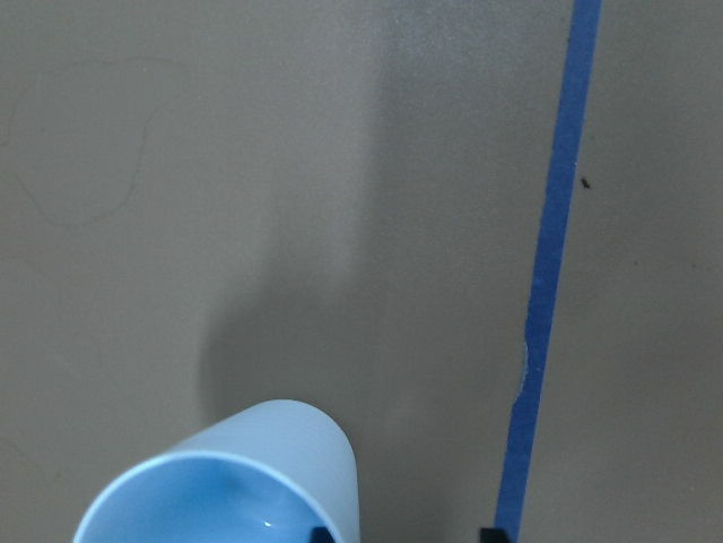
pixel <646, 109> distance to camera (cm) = 19.7
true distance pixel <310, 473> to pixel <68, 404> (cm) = 13.8
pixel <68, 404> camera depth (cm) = 22.2
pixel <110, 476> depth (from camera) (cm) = 22.2
